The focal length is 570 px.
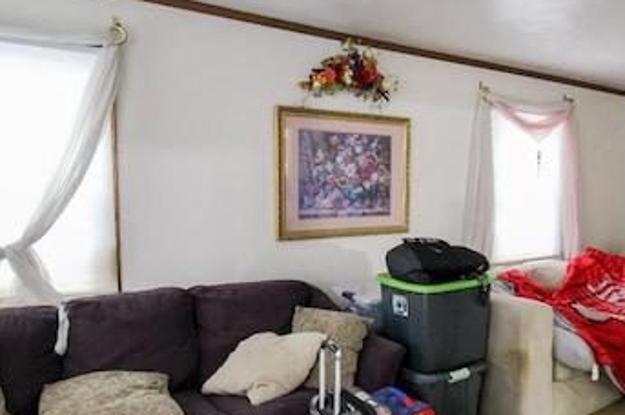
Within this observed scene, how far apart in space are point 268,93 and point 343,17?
59cm

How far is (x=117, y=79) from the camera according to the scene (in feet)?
9.71

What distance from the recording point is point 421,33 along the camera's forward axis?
3.47 m

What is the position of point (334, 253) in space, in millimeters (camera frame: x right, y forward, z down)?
(148, 3568, 291)

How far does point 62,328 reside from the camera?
8.71ft

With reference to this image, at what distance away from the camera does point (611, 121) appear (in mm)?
4966

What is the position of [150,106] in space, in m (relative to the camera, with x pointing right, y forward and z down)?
(-0.78, 3.05, -0.49)

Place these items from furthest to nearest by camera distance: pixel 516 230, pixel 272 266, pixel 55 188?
1. pixel 516 230
2. pixel 272 266
3. pixel 55 188

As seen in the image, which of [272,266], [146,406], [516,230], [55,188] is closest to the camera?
[146,406]

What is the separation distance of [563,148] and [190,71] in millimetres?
3024

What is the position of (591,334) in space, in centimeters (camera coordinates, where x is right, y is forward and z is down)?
(160, 305, 72)

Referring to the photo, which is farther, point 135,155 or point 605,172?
point 605,172

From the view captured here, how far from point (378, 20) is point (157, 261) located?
69.2 inches

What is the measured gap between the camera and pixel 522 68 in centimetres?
426

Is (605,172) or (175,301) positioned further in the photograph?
(605,172)

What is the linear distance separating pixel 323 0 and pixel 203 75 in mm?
735

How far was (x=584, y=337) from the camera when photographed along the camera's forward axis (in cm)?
300

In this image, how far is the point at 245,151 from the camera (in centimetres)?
328

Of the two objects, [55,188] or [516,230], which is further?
[516,230]

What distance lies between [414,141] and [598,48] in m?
1.36

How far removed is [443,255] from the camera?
2901 mm

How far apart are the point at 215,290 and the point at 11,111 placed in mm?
1184

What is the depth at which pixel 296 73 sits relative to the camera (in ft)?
11.2
